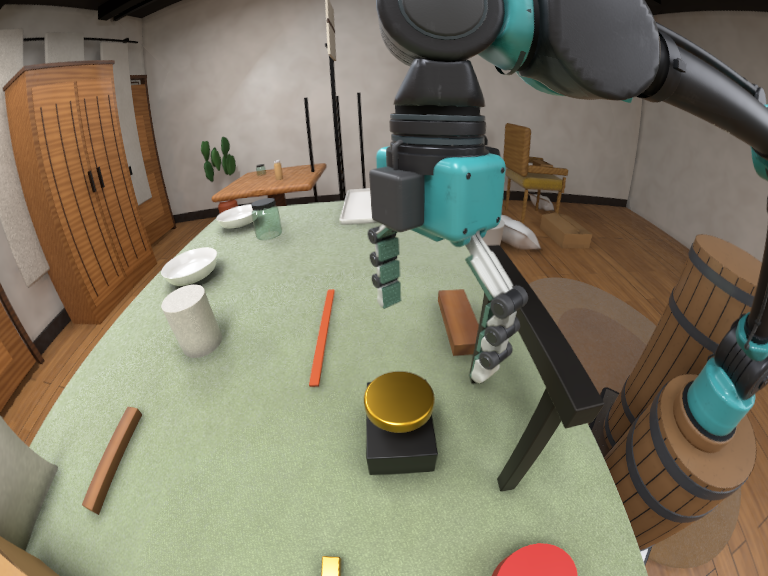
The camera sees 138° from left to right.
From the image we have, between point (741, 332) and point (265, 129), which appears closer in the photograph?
point (741, 332)

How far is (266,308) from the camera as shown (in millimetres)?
727

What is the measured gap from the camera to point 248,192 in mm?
2497

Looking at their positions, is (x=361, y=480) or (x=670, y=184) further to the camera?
(x=670, y=184)

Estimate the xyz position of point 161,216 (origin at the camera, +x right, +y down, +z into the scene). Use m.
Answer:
(-3.003, -0.965, 3.522)

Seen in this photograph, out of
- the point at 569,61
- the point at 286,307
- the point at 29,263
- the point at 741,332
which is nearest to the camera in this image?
the point at 569,61

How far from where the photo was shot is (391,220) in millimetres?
193

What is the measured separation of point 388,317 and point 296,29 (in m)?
3.940

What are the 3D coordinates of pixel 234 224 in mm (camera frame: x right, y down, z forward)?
(-587, -249, 1146)

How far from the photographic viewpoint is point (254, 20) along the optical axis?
8.851 feet

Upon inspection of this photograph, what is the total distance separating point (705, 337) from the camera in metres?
0.565

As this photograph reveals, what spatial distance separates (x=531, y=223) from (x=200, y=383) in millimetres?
3640

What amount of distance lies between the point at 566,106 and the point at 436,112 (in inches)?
183.07

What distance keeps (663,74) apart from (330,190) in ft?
13.553

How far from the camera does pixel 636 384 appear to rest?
86.1 centimetres

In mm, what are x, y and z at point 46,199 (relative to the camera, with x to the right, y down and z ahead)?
(-2567, -673, 1383)

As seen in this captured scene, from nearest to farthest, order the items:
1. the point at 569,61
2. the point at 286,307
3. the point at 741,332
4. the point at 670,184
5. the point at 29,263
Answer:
the point at 569,61 → the point at 741,332 → the point at 286,307 → the point at 29,263 → the point at 670,184

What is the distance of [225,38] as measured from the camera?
9.112ft

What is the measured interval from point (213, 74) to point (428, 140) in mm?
4453

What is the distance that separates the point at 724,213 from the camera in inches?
85.26

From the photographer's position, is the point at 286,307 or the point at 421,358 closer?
the point at 421,358

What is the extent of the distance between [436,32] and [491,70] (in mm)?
4170

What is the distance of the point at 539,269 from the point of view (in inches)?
98.36
